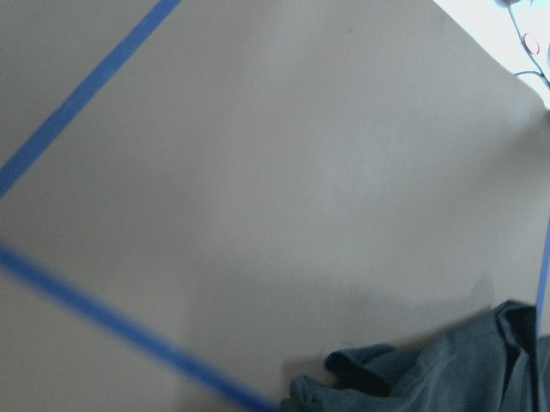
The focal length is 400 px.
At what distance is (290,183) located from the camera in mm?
282

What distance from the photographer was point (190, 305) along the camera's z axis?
23.2 centimetres

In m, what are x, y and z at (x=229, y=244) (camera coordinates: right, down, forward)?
(-0.029, 0.023, 0.251)

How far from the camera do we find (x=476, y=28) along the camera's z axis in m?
0.621

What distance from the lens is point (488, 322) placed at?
1.063 ft

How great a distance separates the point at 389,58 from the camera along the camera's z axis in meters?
0.358

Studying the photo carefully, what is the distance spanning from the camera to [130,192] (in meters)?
0.234

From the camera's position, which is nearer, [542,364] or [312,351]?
[312,351]

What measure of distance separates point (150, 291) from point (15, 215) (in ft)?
0.262

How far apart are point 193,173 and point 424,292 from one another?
195 mm

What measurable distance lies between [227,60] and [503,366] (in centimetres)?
31.9

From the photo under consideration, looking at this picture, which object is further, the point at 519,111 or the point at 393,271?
the point at 519,111

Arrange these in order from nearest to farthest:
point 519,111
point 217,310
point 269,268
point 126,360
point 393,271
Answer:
1. point 126,360
2. point 217,310
3. point 269,268
4. point 393,271
5. point 519,111

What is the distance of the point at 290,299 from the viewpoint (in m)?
0.260

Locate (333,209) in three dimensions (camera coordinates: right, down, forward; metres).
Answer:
(0.042, 0.001, 0.292)

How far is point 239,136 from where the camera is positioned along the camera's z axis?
0.900ft

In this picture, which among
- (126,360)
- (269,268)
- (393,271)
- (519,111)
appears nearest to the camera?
(126,360)

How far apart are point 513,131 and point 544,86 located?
1.147 feet

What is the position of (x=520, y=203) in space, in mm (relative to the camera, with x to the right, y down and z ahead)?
(237, -4, 386)

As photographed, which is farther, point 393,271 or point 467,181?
point 467,181

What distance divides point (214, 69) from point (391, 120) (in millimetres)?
156

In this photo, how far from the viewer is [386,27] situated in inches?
14.43

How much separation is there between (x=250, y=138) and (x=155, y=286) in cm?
11.7
